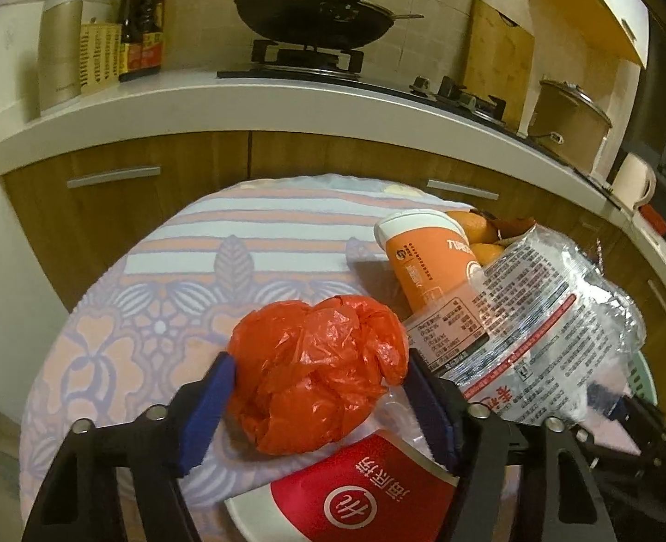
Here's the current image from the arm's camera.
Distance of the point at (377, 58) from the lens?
26.7 inches
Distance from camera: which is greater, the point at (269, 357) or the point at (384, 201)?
the point at (384, 201)
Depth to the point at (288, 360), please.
3.6 inches
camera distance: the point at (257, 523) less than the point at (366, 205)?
yes
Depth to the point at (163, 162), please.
10.4 inches
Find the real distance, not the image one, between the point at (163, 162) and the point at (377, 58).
29.1 inches
